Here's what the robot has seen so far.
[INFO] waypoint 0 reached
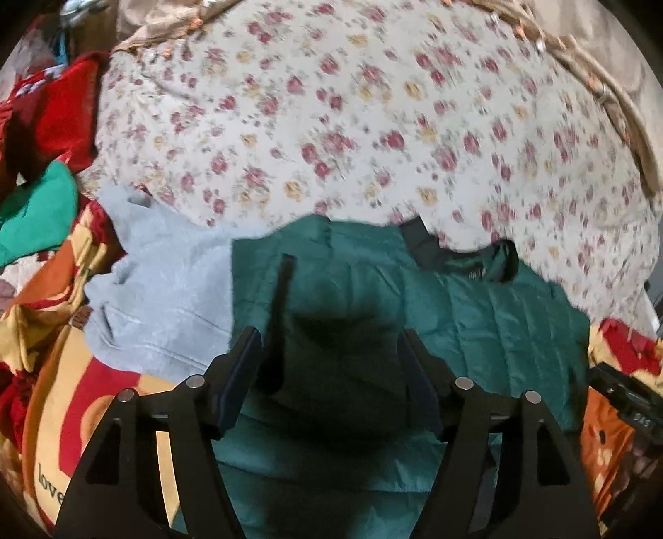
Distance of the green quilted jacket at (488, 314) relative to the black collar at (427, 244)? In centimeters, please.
10.3
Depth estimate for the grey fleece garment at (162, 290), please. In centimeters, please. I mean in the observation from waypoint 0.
26.0
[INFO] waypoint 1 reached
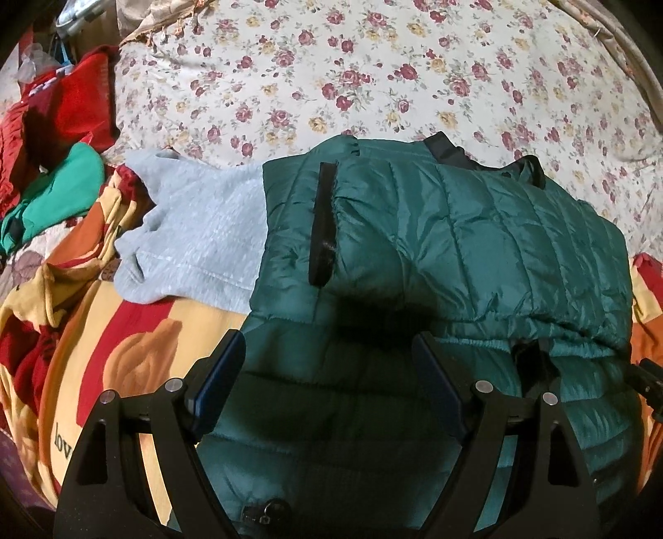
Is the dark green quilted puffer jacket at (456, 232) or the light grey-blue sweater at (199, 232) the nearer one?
dark green quilted puffer jacket
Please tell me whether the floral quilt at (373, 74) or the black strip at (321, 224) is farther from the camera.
floral quilt
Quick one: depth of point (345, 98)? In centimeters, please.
28.4
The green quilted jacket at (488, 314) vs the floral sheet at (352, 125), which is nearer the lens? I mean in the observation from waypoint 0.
green quilted jacket
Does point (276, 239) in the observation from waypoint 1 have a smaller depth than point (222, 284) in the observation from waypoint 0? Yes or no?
yes
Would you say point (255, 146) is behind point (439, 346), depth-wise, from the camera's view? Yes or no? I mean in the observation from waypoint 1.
yes
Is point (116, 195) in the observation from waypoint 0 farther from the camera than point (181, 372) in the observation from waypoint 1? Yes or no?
yes
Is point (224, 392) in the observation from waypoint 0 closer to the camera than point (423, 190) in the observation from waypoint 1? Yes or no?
yes
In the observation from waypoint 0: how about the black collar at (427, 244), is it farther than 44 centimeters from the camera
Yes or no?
no
